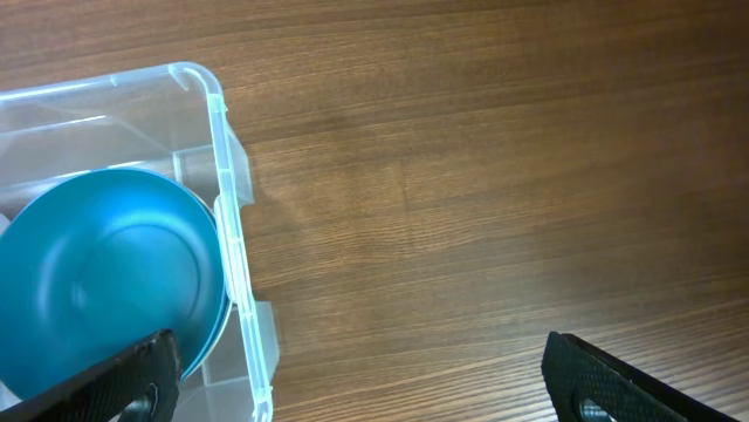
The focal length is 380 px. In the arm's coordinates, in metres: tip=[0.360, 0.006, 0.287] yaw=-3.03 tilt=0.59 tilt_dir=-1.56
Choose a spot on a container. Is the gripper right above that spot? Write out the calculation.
Container: at (228, 235)
Spot straight below the gripper: (353, 289)
Offset right in the picture ≈ -0.089 m
Offset up in the picture ≈ 0.043 m
Picture right, in the arm's axes = (cos(yaw), sin(yaw)) = (cos(-3.03), sin(-3.03)) = (-0.994, -0.111)
Picture up, in the arm's axes = (-sin(yaw), cos(yaw)) = (0.111, -0.994)
Move = offset right × picture right + offset up × picture up = -0.089 × (-0.994, -0.111) + 0.043 × (0.111, -0.994) = (0.093, -0.033) m
New position = tip + move = (0.360, 0.006) + (0.093, -0.033) = (0.453, -0.027) m
Length of the move = √(0.093² + (-0.033)²) = 0.099 m
Lined up (within 0.02 m)? 0.099 ≥ 0.02, so no
